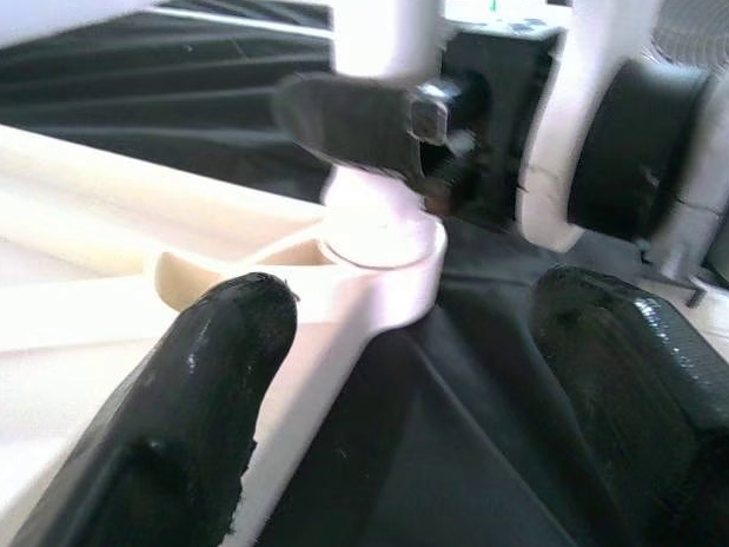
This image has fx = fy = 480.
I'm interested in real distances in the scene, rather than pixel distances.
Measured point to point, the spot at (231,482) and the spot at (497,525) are 12.4 cm apart.
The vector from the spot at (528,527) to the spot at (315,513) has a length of 7.2 cm.
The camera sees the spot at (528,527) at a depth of 15.8 cm.
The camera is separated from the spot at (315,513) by 16.6 cm.
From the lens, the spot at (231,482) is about 6.8 cm away.
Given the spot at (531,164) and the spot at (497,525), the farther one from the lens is the spot at (497,525).
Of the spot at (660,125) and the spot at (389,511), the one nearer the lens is the spot at (660,125).
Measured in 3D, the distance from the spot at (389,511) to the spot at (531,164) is 12.4 cm.
